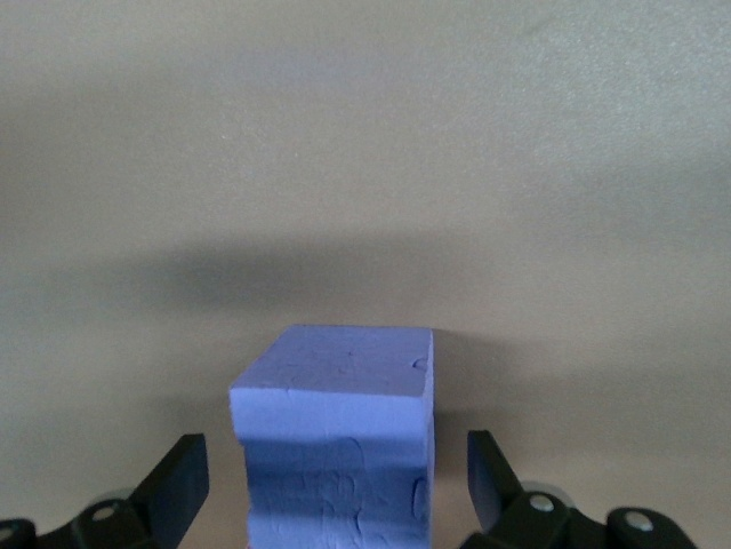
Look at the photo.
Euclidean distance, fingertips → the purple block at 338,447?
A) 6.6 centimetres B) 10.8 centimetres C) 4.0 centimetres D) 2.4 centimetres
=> C) 4.0 centimetres
